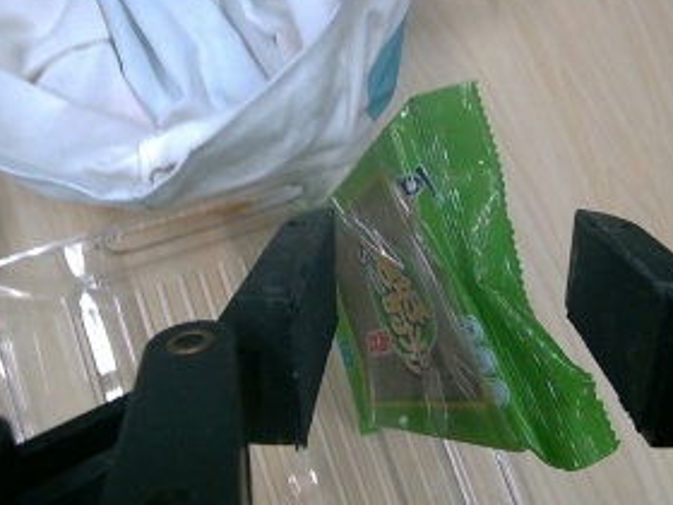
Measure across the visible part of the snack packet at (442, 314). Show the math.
Physical size ≈ 10.5 cm
Opposite edges: (372, 142), (496, 447)
Size in pixels = √((496 - 372)² + (447 - 142)²) = 329 px
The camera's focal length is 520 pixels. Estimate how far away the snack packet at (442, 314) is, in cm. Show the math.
Distance from the camera = focal length · physical size / size in pixels = 520 · 10.5 / 329 = 16.6 cm
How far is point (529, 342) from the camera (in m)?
0.145
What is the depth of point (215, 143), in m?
0.181
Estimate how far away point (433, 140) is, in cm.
16.0
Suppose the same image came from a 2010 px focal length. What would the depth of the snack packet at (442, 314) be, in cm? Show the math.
Distance from the camera = focal length · physical size / size in pixels = 2010 · 10.5 / 329 = 64.1 cm
